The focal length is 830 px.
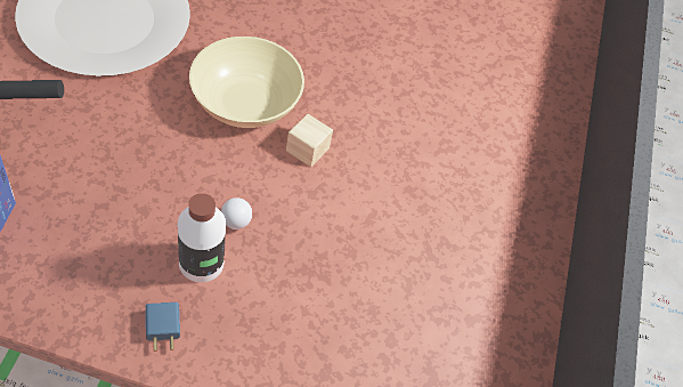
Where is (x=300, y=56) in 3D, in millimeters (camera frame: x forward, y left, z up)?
(1244, 62, 204)

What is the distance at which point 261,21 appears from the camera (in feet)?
4.184

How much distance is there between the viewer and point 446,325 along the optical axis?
1.022 metres

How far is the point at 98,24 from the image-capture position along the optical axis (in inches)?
47.96

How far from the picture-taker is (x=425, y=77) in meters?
1.256

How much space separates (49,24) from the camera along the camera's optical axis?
3.942ft

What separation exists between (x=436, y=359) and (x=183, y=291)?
0.314 m

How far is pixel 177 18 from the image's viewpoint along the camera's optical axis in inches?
48.61

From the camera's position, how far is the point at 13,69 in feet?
3.782

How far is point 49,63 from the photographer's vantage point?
3.765 feet

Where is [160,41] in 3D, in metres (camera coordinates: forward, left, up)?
(1.206, 0.265, 0.221)
